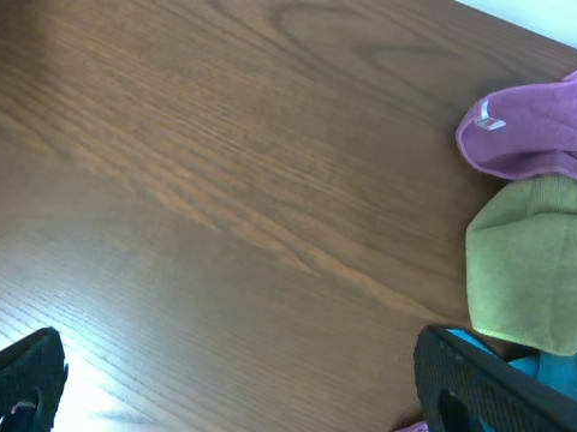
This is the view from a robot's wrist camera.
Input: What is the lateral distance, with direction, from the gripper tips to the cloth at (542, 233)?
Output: 27.7 cm to the right
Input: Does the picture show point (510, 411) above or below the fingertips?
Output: below
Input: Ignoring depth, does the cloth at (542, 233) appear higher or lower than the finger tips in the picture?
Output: higher
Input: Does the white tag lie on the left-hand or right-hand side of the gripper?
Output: right
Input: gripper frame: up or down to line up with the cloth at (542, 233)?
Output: down
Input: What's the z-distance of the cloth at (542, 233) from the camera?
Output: 34.7 cm
